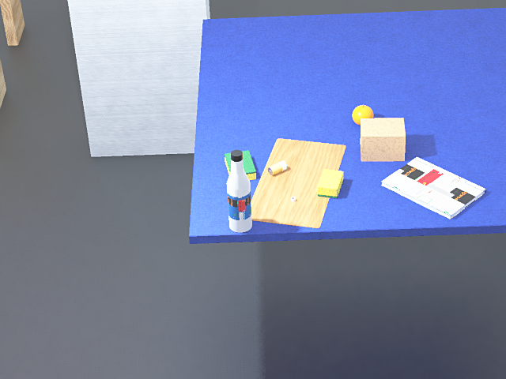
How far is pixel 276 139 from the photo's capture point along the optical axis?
10.823 feet

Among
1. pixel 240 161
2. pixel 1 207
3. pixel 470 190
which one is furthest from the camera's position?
pixel 1 207

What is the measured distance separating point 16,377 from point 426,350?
4.291 feet

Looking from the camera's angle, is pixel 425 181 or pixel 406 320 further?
pixel 406 320

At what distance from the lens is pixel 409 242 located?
404.7cm

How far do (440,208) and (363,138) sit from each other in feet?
1.035

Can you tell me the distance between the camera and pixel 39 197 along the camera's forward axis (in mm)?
4357

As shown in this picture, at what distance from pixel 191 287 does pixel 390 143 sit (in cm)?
106.3

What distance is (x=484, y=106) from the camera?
133.89 inches

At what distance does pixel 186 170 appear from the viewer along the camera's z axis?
4469 millimetres

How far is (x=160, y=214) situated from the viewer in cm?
424.0

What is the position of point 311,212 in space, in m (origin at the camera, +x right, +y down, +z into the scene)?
(0.155, 0.062, 3.003)

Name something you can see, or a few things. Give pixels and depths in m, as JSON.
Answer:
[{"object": "bottle", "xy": [239, 195], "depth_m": 2.875}, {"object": "book", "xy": [433, 188], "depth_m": 3.050}]

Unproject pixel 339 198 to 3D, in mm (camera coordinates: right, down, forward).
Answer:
(234, 25, 3051)

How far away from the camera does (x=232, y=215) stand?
9.592ft

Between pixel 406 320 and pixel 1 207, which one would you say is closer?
pixel 406 320

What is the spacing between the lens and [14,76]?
512.5 centimetres

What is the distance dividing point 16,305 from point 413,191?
5.034 feet
